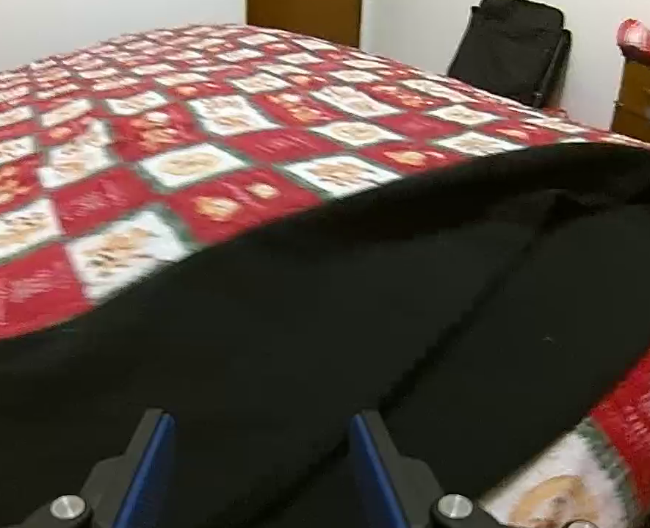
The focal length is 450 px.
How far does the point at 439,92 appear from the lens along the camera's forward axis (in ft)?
2.223

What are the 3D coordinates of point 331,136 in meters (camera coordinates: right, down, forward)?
(0.009, -0.134, 0.462)

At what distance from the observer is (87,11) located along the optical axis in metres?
1.715

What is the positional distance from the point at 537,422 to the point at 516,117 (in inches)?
19.52

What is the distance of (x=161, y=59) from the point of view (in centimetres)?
85.5

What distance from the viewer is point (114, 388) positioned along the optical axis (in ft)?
0.575

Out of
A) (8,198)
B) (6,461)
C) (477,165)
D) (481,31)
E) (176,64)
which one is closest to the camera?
(6,461)

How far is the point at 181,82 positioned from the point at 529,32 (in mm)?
1982

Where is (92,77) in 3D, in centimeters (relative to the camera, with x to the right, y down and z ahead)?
(-43.9, -38.1, 74.7)

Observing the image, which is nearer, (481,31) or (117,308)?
(117,308)

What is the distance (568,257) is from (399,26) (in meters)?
2.848

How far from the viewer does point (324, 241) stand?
0.822 ft

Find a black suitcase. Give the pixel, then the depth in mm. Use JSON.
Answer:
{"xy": [512, 48], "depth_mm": 1943}

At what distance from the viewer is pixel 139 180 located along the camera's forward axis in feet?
1.191

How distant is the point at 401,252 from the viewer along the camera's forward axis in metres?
0.257

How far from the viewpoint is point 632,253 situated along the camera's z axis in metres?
0.253

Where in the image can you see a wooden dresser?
[643,89]

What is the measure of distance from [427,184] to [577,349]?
0.133 meters

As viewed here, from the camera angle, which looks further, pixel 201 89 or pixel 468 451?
pixel 201 89
